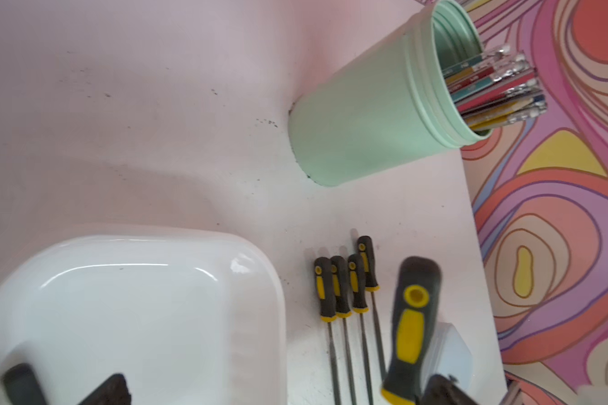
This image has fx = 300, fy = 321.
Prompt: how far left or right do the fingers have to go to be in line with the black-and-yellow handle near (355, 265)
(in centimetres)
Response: From here, 9.2 centimetres to the right.

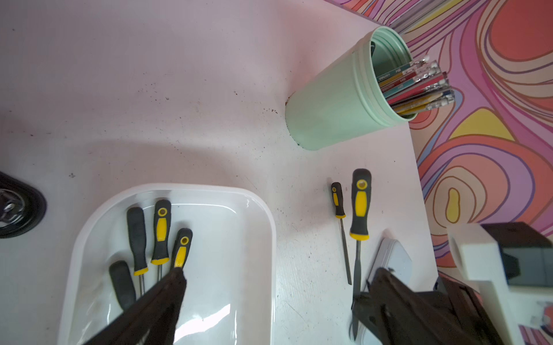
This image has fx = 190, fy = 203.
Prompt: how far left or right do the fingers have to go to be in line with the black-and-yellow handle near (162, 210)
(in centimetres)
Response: From here, 12.4 centimetres to the left.

